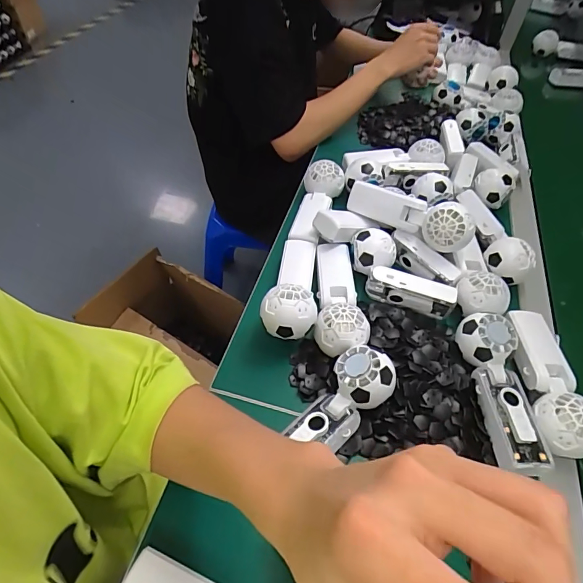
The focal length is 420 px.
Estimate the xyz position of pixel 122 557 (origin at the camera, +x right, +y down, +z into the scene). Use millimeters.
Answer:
(-167, 263, 411)

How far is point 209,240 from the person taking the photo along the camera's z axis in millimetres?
1120

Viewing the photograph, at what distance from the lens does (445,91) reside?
832mm

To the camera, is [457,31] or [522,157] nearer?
[522,157]

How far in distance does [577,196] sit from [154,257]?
4.220 feet

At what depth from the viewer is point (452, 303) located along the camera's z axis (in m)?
0.511

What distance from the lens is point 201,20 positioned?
754 mm

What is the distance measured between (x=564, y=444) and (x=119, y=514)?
0.455 m

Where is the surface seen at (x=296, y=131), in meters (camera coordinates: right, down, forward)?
(0.008, -0.283, 0.733)

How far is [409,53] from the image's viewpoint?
2.347 ft

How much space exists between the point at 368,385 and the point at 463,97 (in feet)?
2.293

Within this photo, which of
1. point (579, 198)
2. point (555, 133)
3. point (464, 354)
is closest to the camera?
point (464, 354)

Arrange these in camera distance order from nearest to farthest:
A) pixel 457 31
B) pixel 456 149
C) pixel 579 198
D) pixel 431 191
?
pixel 431 191, pixel 456 149, pixel 457 31, pixel 579 198

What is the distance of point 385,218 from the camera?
0.579 m

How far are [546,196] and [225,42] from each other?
3.631 feet

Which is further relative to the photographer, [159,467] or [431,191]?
[431,191]

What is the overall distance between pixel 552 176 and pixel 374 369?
3.957 feet

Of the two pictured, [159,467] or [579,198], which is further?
[579,198]

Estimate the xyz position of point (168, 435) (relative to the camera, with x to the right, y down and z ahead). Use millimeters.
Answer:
(-92, 107, 311)

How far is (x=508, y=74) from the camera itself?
840 millimetres

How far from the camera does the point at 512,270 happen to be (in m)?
0.540

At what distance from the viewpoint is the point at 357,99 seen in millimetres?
782

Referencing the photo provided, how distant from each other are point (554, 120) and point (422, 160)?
2.134 feet
